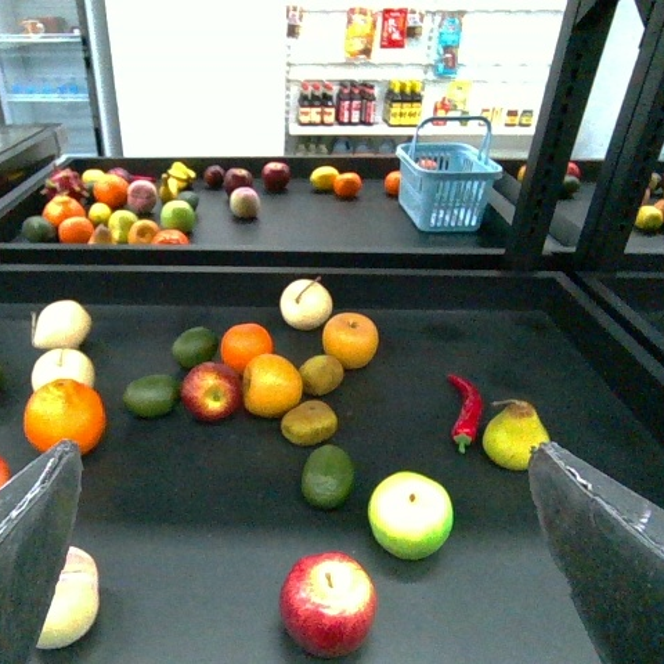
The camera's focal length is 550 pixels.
How far are the fingers' ends from the red apple? Answer in a sentence.

From the end effector fingertips to the red apple it is 399 millimeters.

